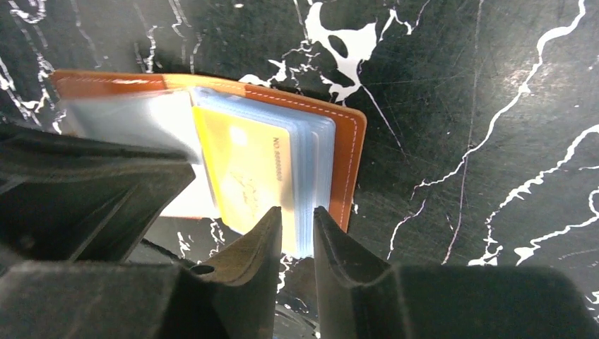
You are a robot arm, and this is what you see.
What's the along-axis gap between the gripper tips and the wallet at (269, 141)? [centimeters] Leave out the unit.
1.7
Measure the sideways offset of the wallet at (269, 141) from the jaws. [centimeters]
1.1 to the left
